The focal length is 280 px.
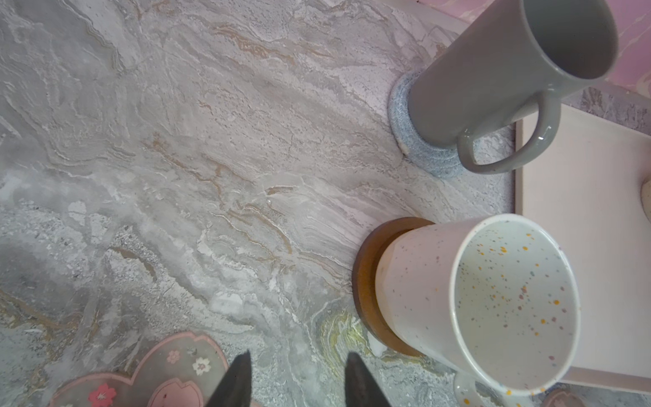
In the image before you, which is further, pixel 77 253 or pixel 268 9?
pixel 268 9

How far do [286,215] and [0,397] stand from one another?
21.5 cm

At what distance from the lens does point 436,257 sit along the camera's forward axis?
0.169 meters

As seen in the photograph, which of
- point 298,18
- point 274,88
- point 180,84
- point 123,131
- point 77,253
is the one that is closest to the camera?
point 77,253

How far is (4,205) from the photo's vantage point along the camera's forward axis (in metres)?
0.173

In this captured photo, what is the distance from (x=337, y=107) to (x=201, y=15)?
0.141 meters

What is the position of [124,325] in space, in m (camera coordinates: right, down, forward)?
(-0.141, 0.080, 0.185)

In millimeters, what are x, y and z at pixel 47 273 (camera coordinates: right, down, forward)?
(-190, 45, 175)

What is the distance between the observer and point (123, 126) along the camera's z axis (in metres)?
0.206

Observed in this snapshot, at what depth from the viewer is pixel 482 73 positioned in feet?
0.696

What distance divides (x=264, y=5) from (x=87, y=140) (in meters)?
0.189

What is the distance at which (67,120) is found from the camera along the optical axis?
19.4 cm

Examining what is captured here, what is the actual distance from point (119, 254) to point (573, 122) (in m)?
0.484

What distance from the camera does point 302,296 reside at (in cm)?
23.0

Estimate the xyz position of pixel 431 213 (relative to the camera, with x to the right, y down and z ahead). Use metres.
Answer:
(0.100, 0.010, 0.283)

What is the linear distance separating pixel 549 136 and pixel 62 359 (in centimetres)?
34.3

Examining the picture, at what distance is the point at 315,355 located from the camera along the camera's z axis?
22.5cm

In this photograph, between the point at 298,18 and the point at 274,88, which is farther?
the point at 298,18

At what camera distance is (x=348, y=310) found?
240 mm

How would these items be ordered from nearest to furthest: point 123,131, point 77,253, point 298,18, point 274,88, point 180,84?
point 77,253 < point 123,131 < point 180,84 < point 274,88 < point 298,18

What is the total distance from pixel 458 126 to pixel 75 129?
0.304 m

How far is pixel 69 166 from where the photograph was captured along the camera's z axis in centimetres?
19.0
